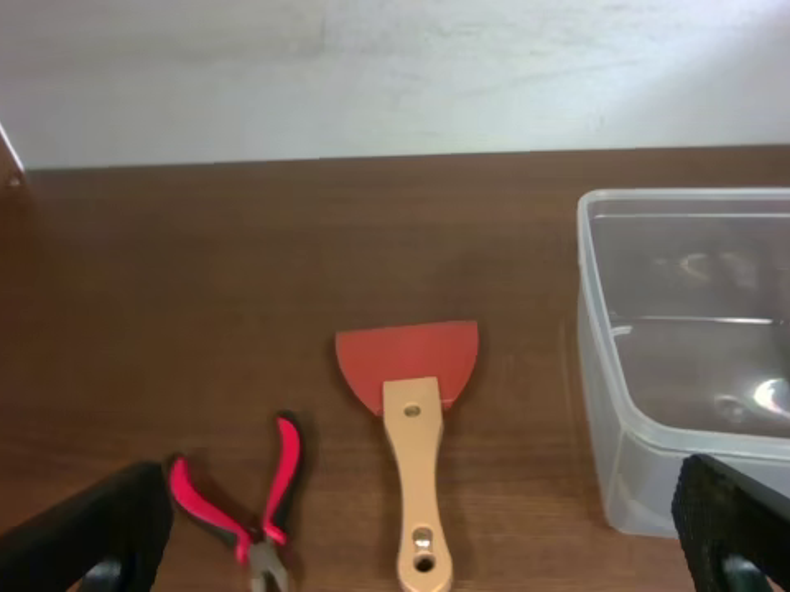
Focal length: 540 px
### After flipping this image so top swaps with bottom, is the pliers at (254, 541) on the left or right?
left

### A card covers exactly one half of the image, left or right. Which half must it be if the pliers at (254, 541) is hidden?
left

